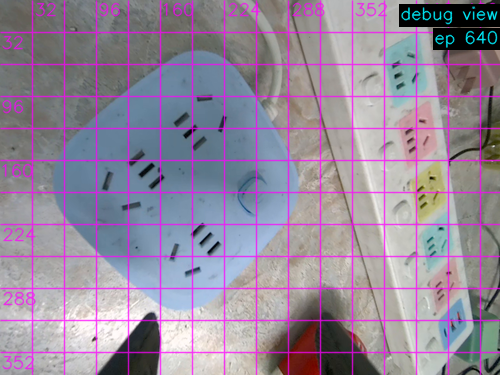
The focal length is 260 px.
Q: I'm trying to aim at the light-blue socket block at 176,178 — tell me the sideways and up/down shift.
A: left: 1.1 inches / up: 1.3 inches
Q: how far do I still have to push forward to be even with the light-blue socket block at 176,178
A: around 1.6 inches
